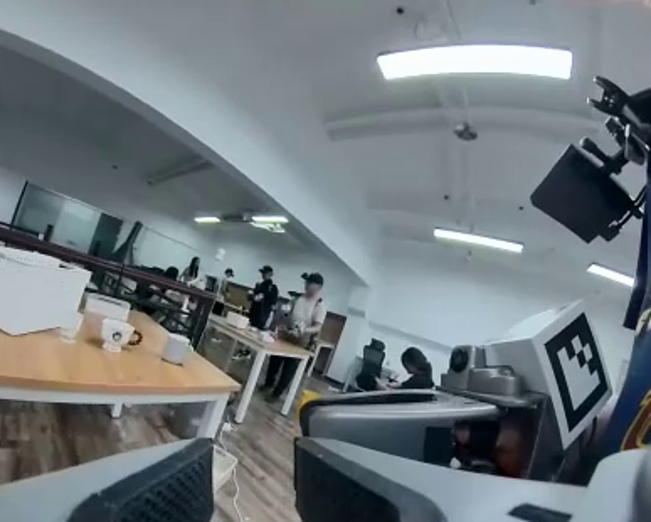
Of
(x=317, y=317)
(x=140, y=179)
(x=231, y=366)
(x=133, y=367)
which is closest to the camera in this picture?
(x=133, y=367)

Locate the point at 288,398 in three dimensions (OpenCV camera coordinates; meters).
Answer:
(-0.341, 1.447, 2.417)

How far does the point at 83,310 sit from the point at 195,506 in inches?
50.88

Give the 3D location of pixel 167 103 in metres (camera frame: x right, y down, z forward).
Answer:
(-1.090, -1.263, 1.587)

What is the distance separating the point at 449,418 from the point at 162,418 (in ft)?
6.653

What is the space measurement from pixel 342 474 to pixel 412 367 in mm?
2428

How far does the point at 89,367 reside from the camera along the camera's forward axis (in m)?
0.420

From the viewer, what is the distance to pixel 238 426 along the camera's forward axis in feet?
5.737

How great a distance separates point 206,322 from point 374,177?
322.6 cm

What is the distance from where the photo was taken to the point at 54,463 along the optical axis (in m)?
0.480

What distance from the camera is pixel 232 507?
85.8 centimetres

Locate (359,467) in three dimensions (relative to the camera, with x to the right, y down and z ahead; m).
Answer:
(0.014, 0.060, 0.062)

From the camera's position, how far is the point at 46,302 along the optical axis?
45.0cm

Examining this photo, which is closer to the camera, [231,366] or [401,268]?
[231,366]

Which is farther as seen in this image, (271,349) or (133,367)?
(271,349)

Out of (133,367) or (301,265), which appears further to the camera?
(301,265)

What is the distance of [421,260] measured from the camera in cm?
504.4

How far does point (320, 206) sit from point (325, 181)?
0.356 metres

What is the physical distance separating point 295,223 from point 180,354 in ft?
8.440

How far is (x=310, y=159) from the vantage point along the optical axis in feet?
10.367

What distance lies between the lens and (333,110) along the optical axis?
3054mm

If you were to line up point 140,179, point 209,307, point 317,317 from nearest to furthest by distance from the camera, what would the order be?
1. point 209,307
2. point 317,317
3. point 140,179

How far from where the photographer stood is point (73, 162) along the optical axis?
3891mm
